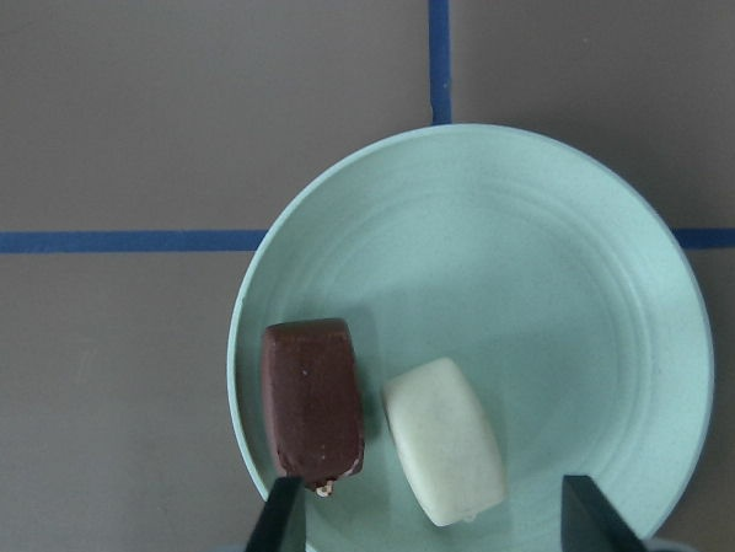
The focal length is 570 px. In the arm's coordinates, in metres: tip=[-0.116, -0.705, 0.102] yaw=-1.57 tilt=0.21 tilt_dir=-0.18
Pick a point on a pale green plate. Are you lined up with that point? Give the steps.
Pale green plate: at (486, 246)
Spot straight below the gripper: (412, 461)
Offset right in the picture ≈ 0.036 m
Offset up in the picture ≈ 0.090 m
Picture right, in the arm's axes = (cos(yaw), sin(yaw)) = (cos(-1.57), sin(-1.57)) = (0.001, -1.000)
Picture up, in the arm's axes = (-sin(yaw), cos(yaw)) = (1.000, 0.001)
Move = offset right × picture right + offset up × picture up = 0.036 × (0.001, -1.000) + 0.090 × (1.000, 0.001) = (0.090, -0.036) m
Target = tip + move = (-0.116, -0.705) + (0.090, -0.036) = (-0.026, -0.741) m
Length of the move = √(0.090² + (-0.036)²) = 0.097 m
Lined up (within 0.02 m)? 0.097 ≥ 0.02, so no
